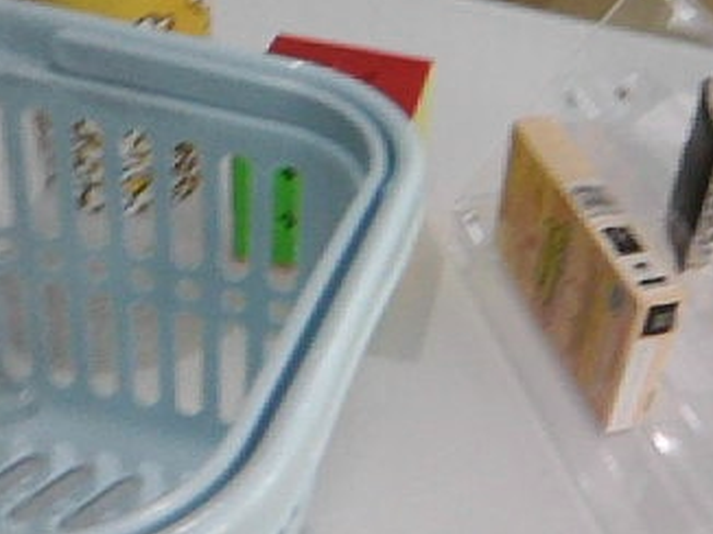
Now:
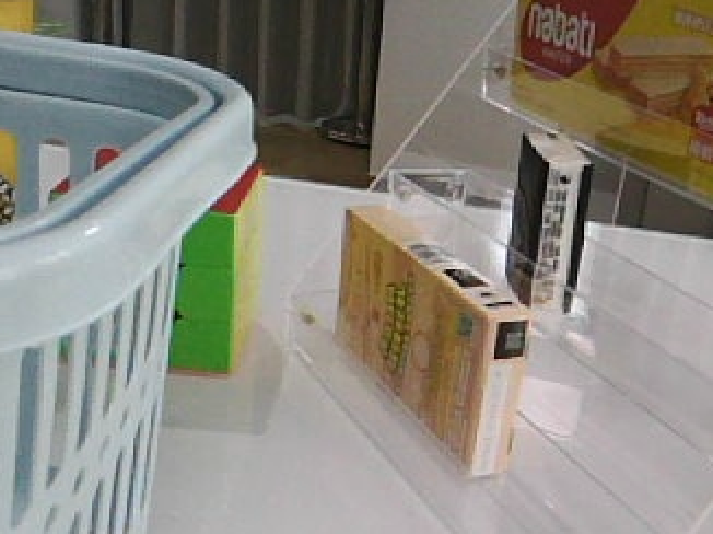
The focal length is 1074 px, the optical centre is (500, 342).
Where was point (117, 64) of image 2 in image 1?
[296, 87]
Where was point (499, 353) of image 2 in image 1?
[647, 331]
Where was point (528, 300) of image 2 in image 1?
[684, 266]
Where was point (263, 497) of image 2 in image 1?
[416, 439]
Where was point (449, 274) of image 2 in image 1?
[607, 234]
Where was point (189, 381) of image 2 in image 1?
hidden
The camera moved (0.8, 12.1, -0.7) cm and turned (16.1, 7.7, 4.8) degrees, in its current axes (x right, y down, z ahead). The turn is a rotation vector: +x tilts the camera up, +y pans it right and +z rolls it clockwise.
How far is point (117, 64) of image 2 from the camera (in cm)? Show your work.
In image 1: (296, 87)
Lens distortion: small
Corrected for the turn = (296, 87) rotated by (-16.1, -7.7, -4.8) degrees = (139, 414)
Disparity in y = 414 - 64 = 350 px
Pixels from centre = 414 - 342 = 72 px
Depth = (focal length * move down - pixels from centre * move ahead) / disparity = (1074 * 12.1 - 72 * (-0.7)) / 350 = (12995.4 - (-50.4)) / 350 = 13045.8 / 350 = 37.3 cm
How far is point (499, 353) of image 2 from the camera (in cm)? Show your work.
In image 1: (647, 331)
Lens distortion: small
Corrected for the turn = (647, 331) rotated by (-16.1, -7.7, -4.8) degrees = (515, 632)
Disparity in y = 632 - 353 = 279 px
Pixels from centre = 632 - 342 = 290 px
Depth = (focal length * move down - pixels from centre * move ahead) / disparity = (1074 * 12.1 - 290 * (-0.7)) / 279 = (12995.4 - (-203)) / 279 = 13198.4 / 279 = 47.3 cm
